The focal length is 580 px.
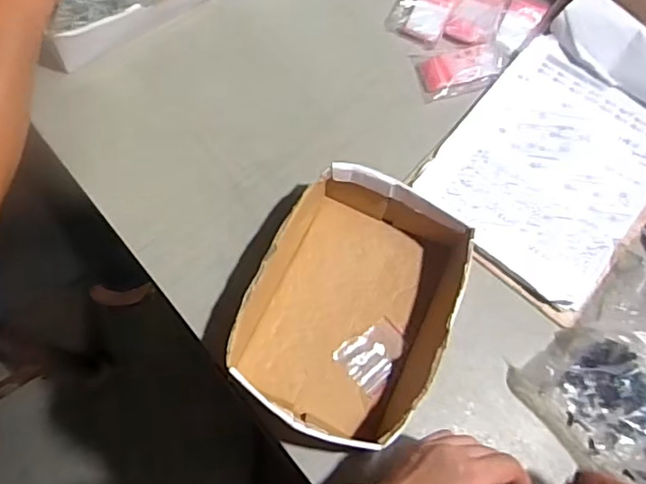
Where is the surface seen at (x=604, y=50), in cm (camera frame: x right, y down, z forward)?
(32.6, -22.6, 71.5)

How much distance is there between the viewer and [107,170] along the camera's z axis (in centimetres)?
62.7

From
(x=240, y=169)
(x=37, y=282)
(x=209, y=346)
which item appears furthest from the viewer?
(x=37, y=282)

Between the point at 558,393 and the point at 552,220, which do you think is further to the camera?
the point at 552,220

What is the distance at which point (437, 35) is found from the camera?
72.7 centimetres

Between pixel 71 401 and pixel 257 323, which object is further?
pixel 71 401

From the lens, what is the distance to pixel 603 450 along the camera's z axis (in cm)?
57.0

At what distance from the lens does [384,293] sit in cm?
61.4

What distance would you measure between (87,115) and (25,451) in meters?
0.969

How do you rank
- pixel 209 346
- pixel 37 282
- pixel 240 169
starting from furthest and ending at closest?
pixel 37 282 → pixel 240 169 → pixel 209 346

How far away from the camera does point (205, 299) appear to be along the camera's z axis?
58.9 centimetres

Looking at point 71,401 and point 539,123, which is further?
point 71,401

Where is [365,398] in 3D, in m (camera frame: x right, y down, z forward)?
(0.039, 0.155, 0.576)

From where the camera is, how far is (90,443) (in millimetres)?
1301

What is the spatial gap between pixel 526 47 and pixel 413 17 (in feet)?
0.466

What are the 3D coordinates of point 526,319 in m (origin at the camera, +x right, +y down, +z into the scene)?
(0.207, 0.081, 0.622)

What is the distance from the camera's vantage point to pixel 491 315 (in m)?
0.618

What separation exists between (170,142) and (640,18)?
0.580 meters

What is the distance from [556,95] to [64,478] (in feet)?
4.121

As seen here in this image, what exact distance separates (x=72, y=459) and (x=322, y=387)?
0.982 meters

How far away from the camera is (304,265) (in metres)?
0.607

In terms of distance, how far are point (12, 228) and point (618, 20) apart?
1.200 metres

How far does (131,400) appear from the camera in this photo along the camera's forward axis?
4.406 ft
